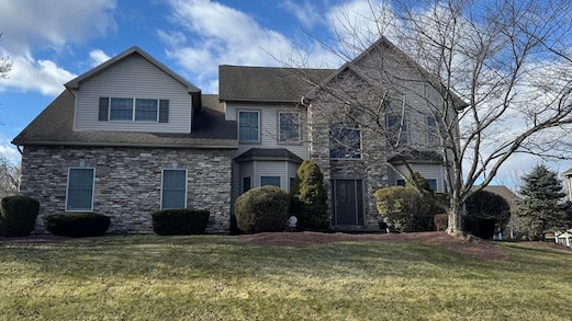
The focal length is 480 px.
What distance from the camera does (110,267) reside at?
1005cm

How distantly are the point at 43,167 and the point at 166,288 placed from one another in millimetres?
10752

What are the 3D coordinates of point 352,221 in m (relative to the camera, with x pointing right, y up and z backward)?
(2.70, -2.48, -19.75)

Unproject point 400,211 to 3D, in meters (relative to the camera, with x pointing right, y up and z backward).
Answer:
(4.02, -1.82, -17.31)

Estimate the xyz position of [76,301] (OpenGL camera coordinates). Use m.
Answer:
(-3.50, -2.36, -7.96)

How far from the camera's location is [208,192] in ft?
58.1

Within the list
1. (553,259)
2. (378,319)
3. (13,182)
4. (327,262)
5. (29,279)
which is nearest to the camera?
(378,319)

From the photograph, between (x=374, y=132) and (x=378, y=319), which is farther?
(x=374, y=132)

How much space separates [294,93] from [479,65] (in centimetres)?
941

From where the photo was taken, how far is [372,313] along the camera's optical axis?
7.71 m

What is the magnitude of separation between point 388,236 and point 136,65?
37.0ft

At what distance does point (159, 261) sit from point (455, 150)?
8136 mm

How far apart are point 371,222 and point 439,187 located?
3350 millimetres

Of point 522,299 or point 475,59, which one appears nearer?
point 522,299

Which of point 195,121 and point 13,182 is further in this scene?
point 13,182

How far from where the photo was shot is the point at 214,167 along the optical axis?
17938 mm

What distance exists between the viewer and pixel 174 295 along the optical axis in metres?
8.29

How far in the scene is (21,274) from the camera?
9481 millimetres

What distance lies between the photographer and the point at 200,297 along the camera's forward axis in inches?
323

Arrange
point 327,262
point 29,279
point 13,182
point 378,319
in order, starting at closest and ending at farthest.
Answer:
point 378,319, point 29,279, point 327,262, point 13,182

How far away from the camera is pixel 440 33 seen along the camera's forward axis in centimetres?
1239

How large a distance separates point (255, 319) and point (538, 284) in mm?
6027

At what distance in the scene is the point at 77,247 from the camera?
1239 centimetres
